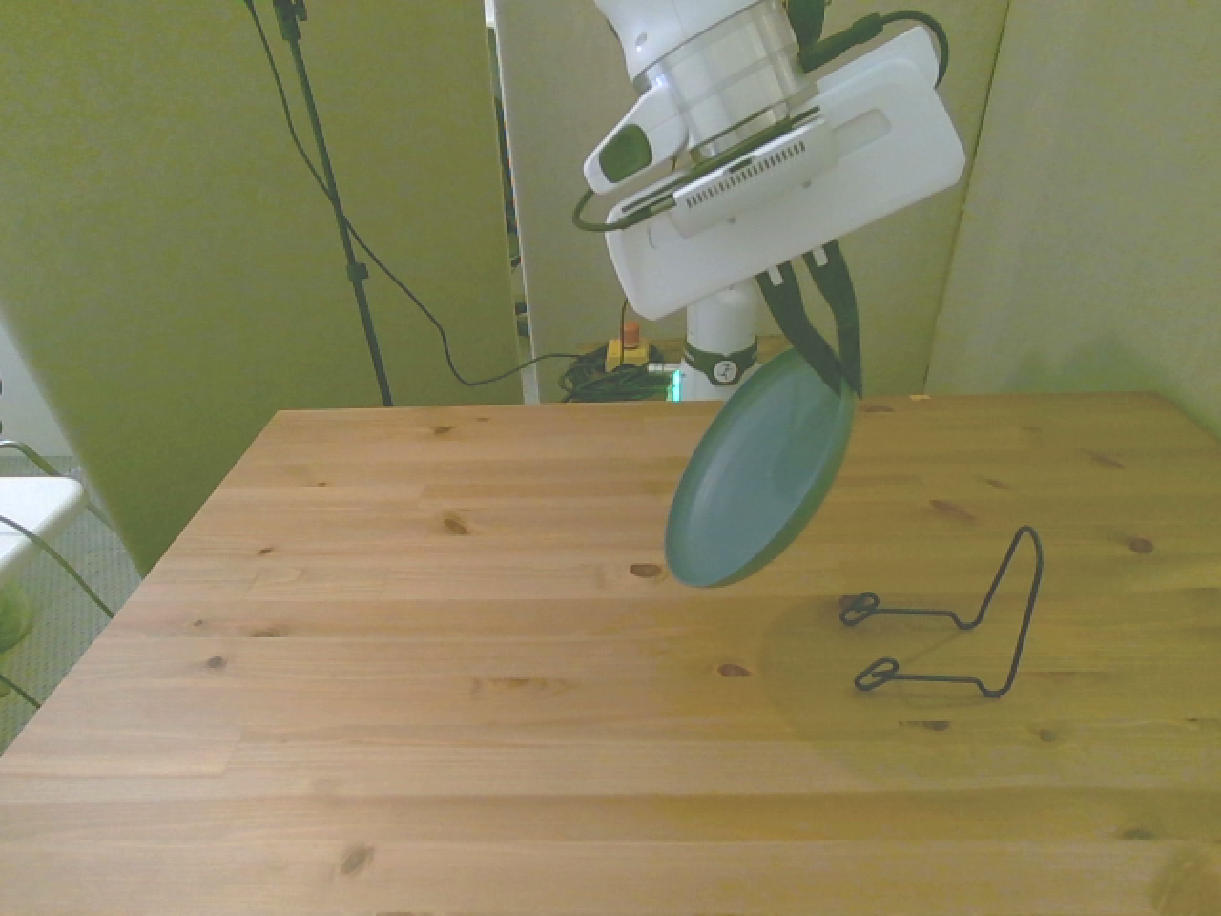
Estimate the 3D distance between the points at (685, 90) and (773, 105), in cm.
4.8
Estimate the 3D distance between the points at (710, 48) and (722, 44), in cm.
0.6
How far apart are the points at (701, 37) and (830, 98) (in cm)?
7.5
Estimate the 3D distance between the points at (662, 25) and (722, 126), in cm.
5.6
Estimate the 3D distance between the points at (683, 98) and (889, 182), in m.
0.118
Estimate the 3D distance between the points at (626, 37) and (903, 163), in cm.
16.0
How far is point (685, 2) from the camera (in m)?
0.358
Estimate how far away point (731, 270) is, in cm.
43.5
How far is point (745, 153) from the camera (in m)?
0.391
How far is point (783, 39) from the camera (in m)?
0.371
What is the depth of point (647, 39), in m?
0.374
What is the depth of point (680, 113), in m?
0.382
